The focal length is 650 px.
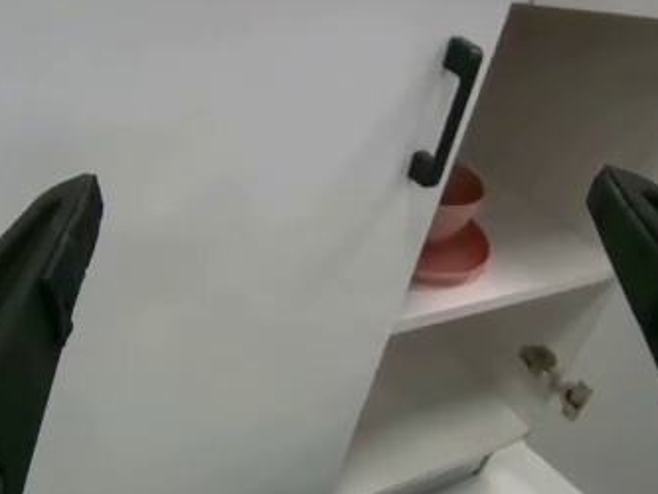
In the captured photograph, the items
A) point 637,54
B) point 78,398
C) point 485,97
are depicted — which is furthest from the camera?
point 485,97

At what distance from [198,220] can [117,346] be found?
98 millimetres

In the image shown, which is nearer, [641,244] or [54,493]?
[641,244]

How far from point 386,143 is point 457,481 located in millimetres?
690

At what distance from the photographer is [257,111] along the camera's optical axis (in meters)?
0.358

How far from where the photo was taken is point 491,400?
94.9 cm

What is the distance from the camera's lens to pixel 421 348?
98.9 centimetres

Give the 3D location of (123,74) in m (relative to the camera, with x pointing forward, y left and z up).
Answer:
(0.304, 0.099, 0.083)

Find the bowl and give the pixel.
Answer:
(459, 198)

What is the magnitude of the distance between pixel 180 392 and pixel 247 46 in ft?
0.819

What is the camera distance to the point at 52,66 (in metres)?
0.283

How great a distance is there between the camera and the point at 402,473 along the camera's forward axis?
0.810 meters

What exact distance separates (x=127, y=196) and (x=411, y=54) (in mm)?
192

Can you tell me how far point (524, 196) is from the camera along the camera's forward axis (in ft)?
2.866

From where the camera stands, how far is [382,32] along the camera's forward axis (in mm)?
375

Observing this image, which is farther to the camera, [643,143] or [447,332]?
[447,332]

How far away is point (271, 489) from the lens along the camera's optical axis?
60.2 centimetres

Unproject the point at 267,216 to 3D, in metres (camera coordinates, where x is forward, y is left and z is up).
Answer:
(0.407, 0.039, 0.019)
